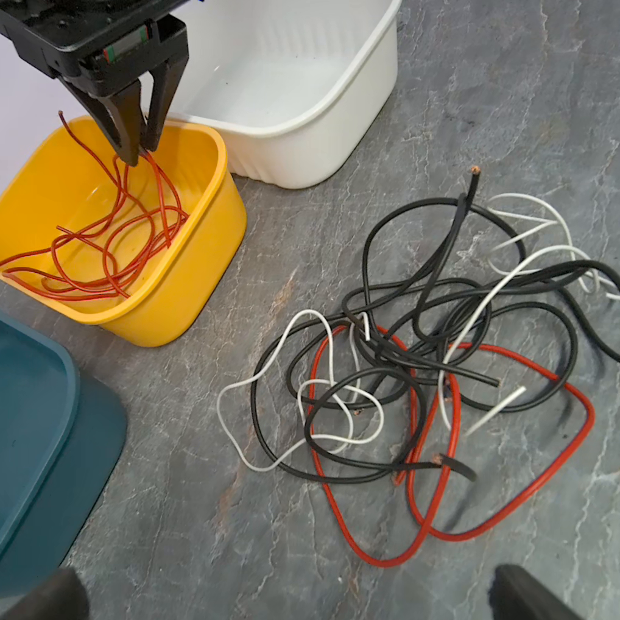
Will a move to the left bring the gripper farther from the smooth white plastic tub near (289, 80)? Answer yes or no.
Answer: Yes
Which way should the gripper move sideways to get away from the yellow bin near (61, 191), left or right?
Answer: right
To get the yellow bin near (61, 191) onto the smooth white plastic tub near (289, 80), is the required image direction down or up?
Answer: up
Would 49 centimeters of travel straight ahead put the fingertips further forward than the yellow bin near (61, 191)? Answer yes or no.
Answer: Yes
